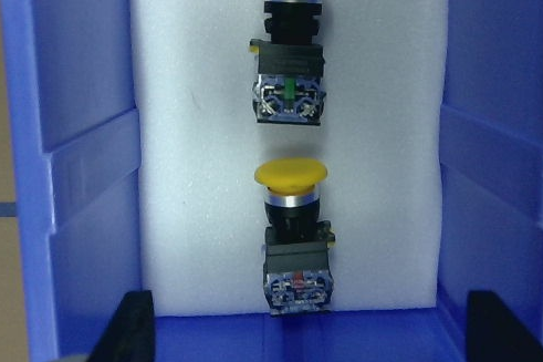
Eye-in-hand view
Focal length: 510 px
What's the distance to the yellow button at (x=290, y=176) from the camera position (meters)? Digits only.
0.260

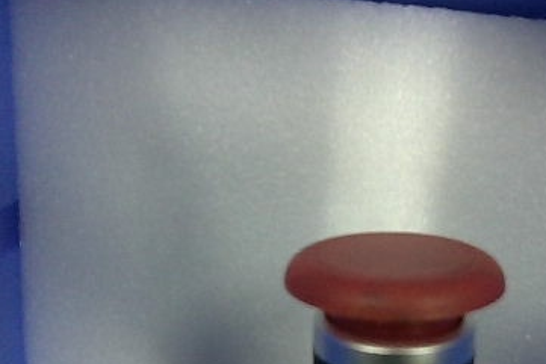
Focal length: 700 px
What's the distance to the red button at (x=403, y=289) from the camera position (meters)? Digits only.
0.129

